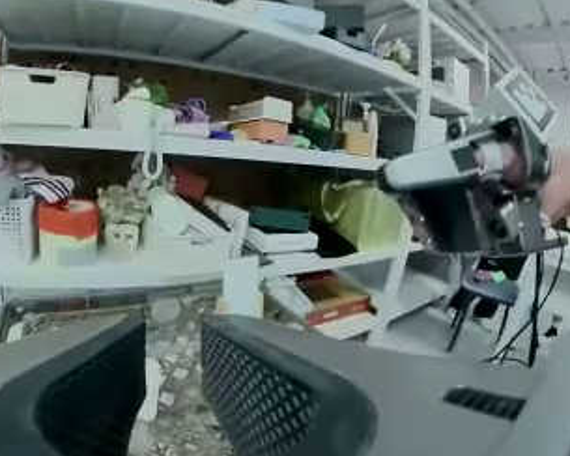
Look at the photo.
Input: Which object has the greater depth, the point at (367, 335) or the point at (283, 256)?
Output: The point at (367, 335).
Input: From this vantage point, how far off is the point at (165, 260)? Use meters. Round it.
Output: 0.77 m.
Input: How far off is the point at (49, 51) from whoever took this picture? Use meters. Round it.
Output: 0.79 m.
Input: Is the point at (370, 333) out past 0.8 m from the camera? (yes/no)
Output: Yes.
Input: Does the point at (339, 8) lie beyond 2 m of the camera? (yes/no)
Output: No.
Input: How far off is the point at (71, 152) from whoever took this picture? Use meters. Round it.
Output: 1.03 m.
